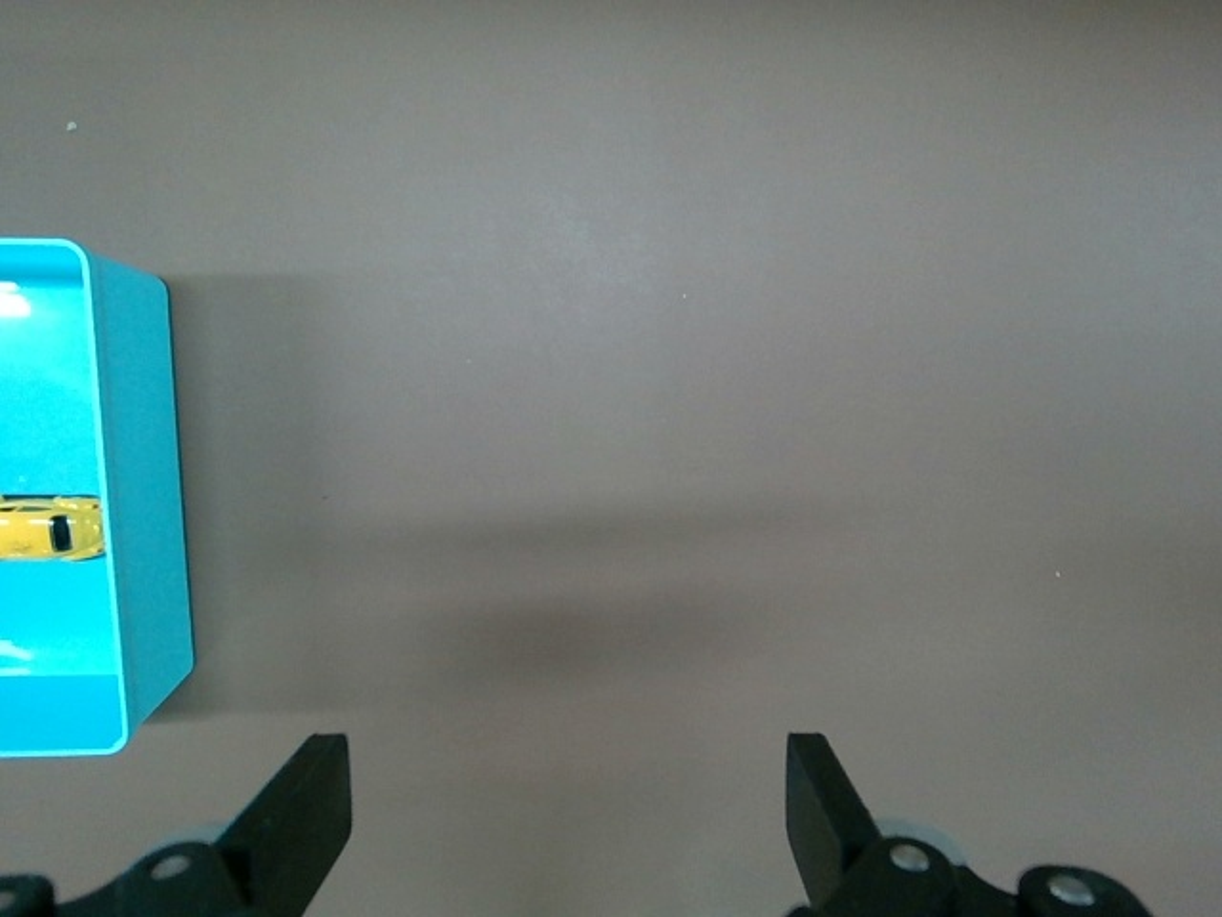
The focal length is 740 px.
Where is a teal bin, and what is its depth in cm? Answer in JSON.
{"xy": [73, 367], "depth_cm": 53.1}
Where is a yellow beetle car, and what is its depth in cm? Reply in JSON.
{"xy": [41, 526], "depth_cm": 50.4}
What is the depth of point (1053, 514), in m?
0.588
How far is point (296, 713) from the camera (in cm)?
57.9
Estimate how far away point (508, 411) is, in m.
0.554
